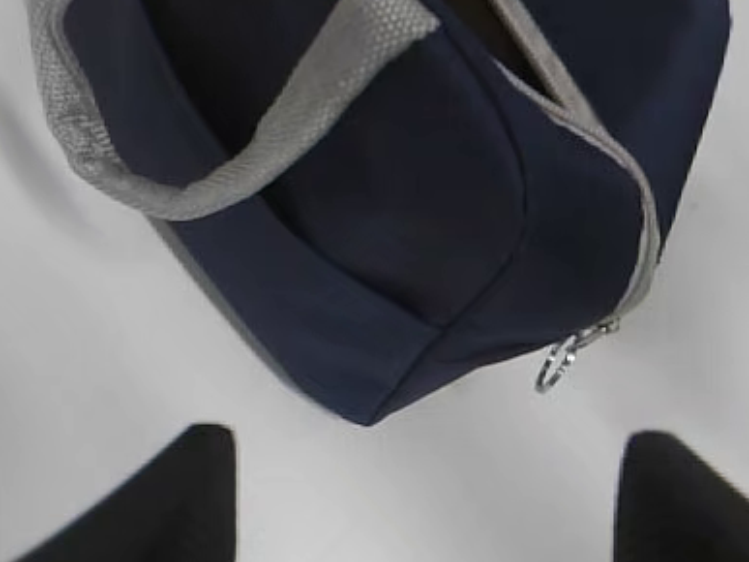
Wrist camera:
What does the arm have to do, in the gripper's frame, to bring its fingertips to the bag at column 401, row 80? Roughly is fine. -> left by 1 cm / up by 4 cm / forward by 13 cm
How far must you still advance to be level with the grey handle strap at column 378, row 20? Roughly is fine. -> 12 cm
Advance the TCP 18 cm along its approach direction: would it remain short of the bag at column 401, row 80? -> no
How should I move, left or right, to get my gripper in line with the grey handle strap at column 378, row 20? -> left
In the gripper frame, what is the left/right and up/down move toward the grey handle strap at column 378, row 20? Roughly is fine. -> left by 1 cm / up by 5 cm
